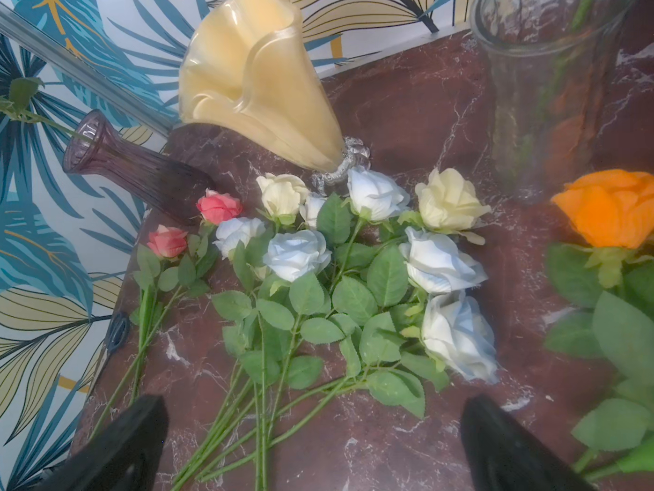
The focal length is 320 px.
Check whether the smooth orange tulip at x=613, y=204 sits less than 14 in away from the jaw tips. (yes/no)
Yes
